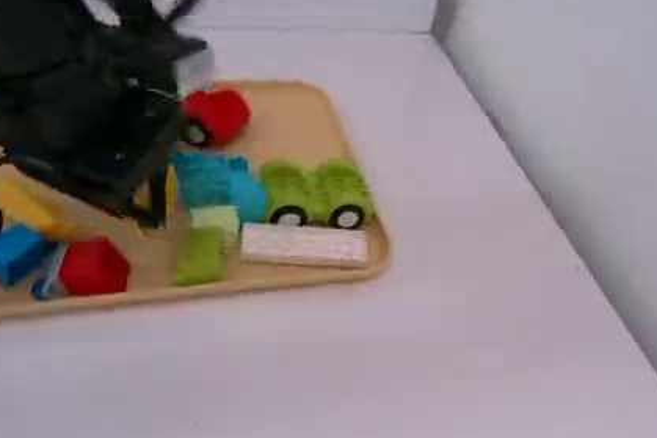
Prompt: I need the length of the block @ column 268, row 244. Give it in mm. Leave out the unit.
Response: 95

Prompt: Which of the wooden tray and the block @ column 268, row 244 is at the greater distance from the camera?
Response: wooden tray

